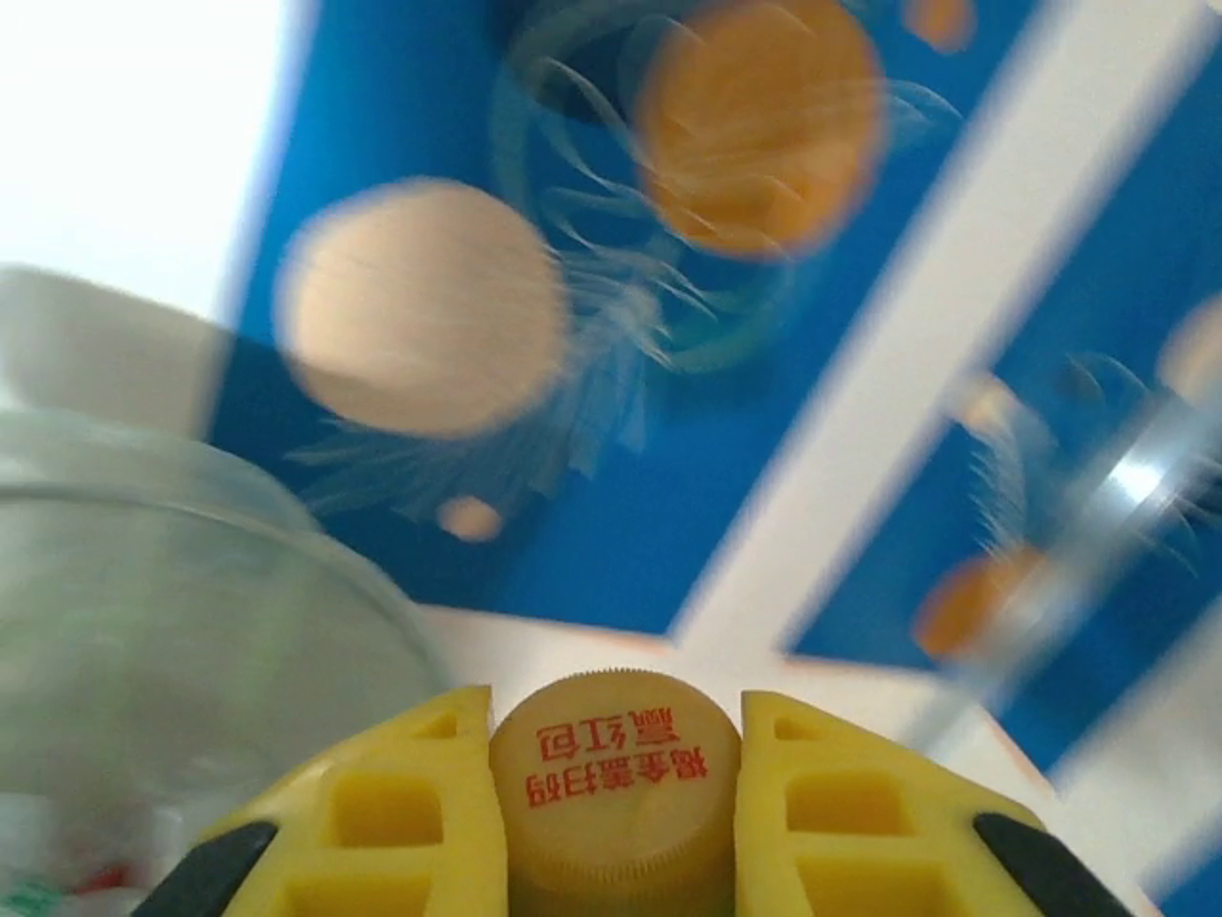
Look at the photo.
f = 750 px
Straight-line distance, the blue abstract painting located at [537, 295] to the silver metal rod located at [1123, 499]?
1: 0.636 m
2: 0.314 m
1
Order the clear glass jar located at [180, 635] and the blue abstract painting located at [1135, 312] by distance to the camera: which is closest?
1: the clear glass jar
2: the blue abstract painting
1
